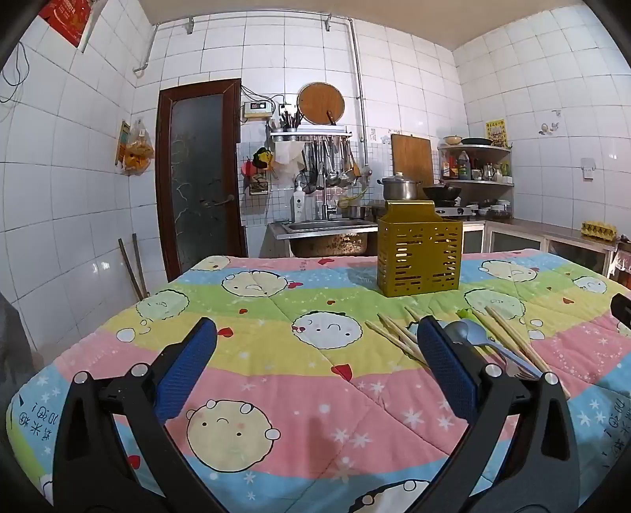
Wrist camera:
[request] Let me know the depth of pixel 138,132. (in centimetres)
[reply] 122.5 centimetres or so.
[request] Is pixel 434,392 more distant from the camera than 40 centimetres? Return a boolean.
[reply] False
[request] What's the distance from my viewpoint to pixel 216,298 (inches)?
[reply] The camera is 16.0 inches from pixel 216,298.
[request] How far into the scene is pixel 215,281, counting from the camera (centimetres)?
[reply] Maybe 49.0 centimetres.
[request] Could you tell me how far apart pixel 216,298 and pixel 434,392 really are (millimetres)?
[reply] approx 370 millimetres
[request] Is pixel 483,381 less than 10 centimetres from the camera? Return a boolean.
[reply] True
